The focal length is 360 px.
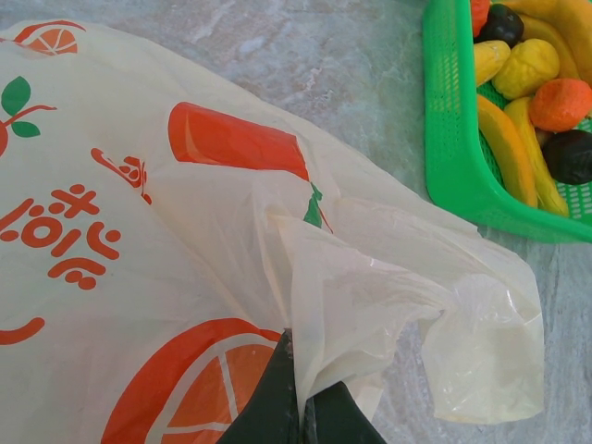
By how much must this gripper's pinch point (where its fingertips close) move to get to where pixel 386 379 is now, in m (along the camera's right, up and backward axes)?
(0.077, -0.102, -0.216)

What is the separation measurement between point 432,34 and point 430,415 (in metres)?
0.417

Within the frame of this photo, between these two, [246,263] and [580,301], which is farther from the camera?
[580,301]

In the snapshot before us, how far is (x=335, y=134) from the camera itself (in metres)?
0.369

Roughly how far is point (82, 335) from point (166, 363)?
5.5 centimetres

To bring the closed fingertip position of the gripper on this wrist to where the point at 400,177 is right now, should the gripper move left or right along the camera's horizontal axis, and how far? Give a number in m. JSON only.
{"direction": "right", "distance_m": 0.110}

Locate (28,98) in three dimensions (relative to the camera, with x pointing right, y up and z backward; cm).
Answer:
(-16.9, 7.9, -22.7)

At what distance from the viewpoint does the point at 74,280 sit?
206 millimetres

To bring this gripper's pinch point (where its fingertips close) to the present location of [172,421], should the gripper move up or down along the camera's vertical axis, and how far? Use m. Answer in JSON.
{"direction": "down", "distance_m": 0.063}

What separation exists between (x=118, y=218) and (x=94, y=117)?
7.2cm

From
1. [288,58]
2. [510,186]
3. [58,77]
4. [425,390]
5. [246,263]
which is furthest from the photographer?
[510,186]

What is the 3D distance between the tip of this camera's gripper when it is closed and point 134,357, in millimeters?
141

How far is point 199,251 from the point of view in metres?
0.213

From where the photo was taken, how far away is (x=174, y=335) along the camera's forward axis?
200mm

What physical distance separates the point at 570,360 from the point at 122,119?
0.506m

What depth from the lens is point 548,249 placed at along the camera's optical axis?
0.445m

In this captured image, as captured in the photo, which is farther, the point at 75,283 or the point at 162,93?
the point at 162,93

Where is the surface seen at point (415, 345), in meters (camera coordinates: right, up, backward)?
(0.112, -0.112, -0.333)

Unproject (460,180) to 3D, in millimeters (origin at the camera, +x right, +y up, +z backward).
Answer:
(152, 40, -333)

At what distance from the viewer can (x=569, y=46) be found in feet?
1.442

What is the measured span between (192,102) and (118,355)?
173mm

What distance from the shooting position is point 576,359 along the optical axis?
40.7 centimetres

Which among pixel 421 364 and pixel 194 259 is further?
pixel 421 364

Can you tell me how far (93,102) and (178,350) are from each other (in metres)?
0.170

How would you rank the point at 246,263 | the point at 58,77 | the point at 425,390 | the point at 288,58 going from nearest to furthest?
1. the point at 246,263
2. the point at 58,77
3. the point at 425,390
4. the point at 288,58

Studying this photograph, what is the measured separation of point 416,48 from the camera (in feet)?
1.513

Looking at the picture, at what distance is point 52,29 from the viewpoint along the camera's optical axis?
0.246m
